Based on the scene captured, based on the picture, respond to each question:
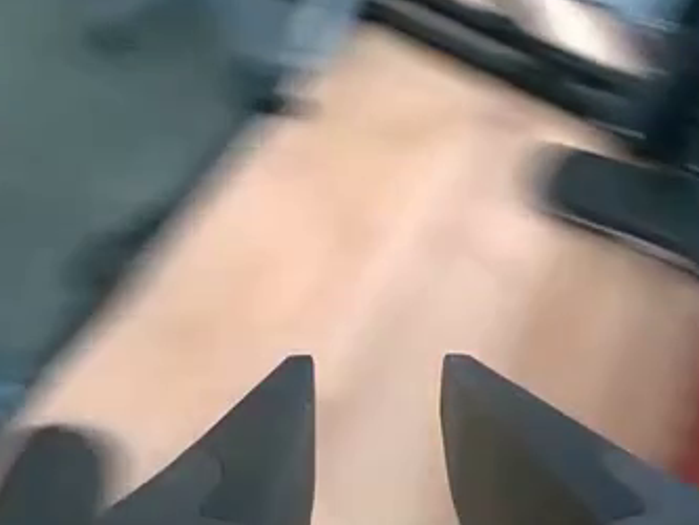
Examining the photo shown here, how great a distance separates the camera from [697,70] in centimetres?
65.0

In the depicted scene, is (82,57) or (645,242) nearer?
(645,242)

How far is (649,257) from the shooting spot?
66.9cm

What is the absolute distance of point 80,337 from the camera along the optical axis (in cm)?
55.3

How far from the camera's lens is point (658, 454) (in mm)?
563

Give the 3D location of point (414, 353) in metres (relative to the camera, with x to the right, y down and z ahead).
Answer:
(0.055, 0.078, 0.585)

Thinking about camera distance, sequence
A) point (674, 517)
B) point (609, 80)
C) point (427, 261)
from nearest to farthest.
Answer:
1. point (674, 517)
2. point (427, 261)
3. point (609, 80)

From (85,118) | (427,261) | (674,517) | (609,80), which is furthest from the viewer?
(85,118)

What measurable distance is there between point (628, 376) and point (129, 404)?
1.382 ft

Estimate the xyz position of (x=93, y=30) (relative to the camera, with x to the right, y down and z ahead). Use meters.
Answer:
(-0.746, -0.675, 1.941)

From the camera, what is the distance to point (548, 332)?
61.1 centimetres

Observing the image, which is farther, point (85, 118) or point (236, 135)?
point (85, 118)

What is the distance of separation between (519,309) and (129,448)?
353 mm

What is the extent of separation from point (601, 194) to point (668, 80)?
0.455 feet

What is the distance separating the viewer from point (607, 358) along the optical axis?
1.987 feet

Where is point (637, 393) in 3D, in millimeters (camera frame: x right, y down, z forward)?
(245, 112, 591)

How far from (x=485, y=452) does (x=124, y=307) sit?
1.744 feet

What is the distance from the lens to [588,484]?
66 millimetres

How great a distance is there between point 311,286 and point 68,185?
1.252 metres

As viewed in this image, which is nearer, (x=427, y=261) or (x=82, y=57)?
(x=427, y=261)

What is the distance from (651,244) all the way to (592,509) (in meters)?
0.658

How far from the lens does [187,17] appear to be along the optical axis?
79.21 inches

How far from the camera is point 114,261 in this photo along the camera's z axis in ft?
1.749
